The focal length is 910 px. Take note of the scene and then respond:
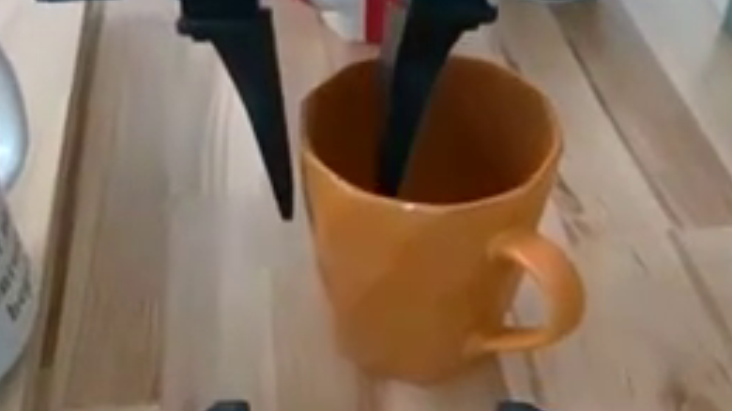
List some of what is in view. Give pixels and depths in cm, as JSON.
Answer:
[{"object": "orange mug", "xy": [423, 251], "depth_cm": 29.0}]

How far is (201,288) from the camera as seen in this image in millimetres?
385

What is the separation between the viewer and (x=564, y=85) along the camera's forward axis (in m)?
0.50

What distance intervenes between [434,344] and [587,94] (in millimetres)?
219

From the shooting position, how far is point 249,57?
289 millimetres

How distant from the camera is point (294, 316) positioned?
0.37 metres

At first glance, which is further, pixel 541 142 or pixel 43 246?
pixel 43 246

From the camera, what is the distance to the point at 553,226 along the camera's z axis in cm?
41.7

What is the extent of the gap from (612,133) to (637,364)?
148 mm

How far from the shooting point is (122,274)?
0.39 meters

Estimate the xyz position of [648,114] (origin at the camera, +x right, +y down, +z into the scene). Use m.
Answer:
(0.143, -0.045, 0.481)

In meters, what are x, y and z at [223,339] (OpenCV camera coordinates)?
(-0.058, 0.054, 0.364)

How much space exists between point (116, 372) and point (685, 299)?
0.767 ft

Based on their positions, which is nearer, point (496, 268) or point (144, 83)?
point (496, 268)

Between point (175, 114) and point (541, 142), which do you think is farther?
point (175, 114)

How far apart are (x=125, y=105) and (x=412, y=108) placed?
0.760 ft

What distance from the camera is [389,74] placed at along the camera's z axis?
307 mm

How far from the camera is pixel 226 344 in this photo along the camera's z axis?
0.36 m
